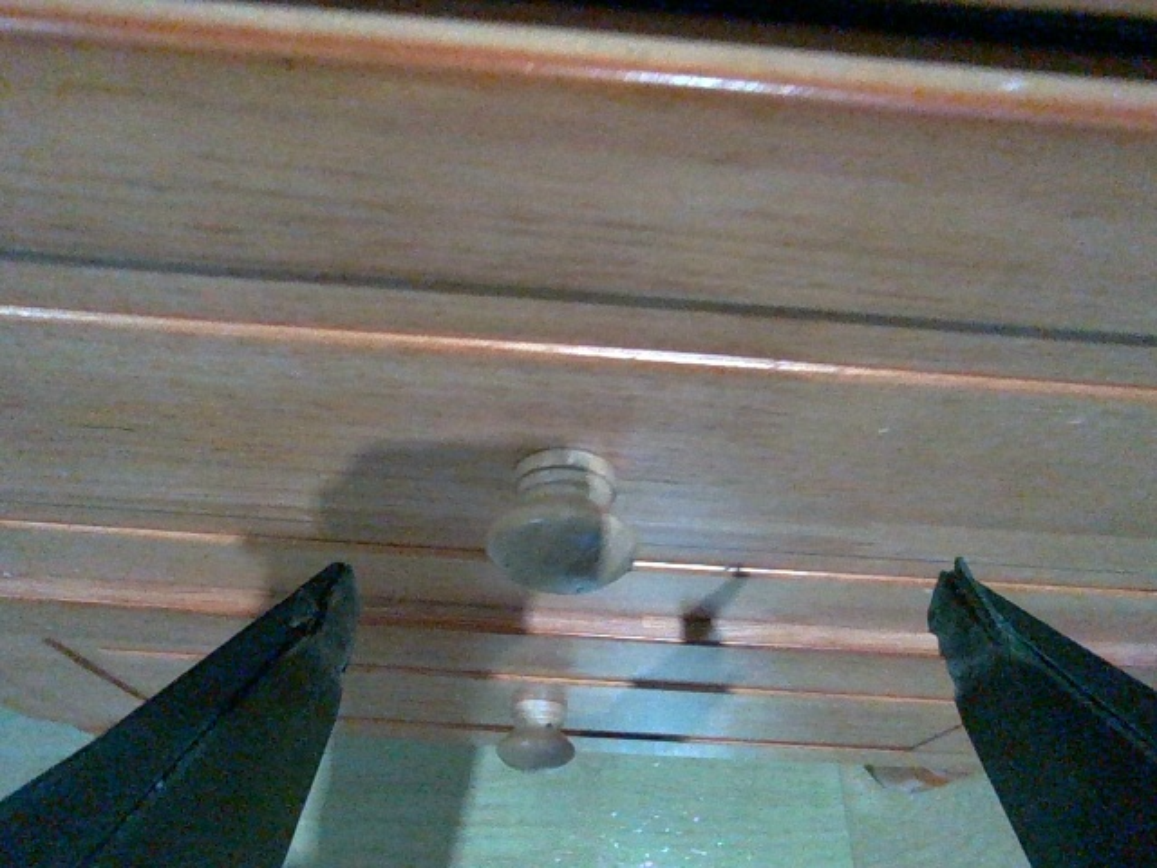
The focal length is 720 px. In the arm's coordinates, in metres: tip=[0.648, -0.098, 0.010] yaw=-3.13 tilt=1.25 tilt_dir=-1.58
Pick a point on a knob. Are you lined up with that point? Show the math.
Knob: at (561, 530)
Spot straight below the gripper: (641, 596)
Offset right in the image ~ -0.012 m
Offset up in the image ~ 0.004 m
Image right, in the arm's axes = (cos(yaw), sin(yaw)) = (cos(-3.13), sin(-3.13)) = (-1.000, -0.012)
Image up, in the arm's axes = (-sin(yaw), cos(yaw)) = (0.012, -1.000)
Move = offset right * image right + offset up * image up = -0.012 * (-1.000, -0.012) + 0.004 * (0.012, -1.000) = (0.012, -0.004) m
Goal = tip + move = (0.648, -0.098) + (0.012, -0.004) = (0.660, -0.102) m
Distance to move = sqrt(0.012**2 + (-0.004)**2) = 0.013 m
Lined up (within 0.02 m)? 0.013 < 0.02, so yes
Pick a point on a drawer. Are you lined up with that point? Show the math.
Drawer: at (868, 416)
Spot straight below the gripper: (641, 596)
Offset right in the image ~ 0.025 m
Offset up in the image ~ 0.012 m
Image right, in the arm's axes = (cos(yaw), sin(yaw)) = (cos(-3.13), sin(-3.13)) = (-1.000, -0.012)
Image up, in the arm's axes = (-sin(yaw), cos(yaw)) = (0.012, -1.000)
Move = offset right * image right + offset up * image up = 0.025 * (-1.000, -0.012) + 0.012 * (0.012, -1.000) = (-0.025, -0.012) m
Goal = tip + move = (0.648, -0.098) + (-0.025, -0.012) = (0.623, -0.110) m
Distance to move = sqrt((-0.025)**2 + (-0.012)**2) = 0.028 m
Lined up (within 0.02 m)? 0.028 >= 0.02, so no
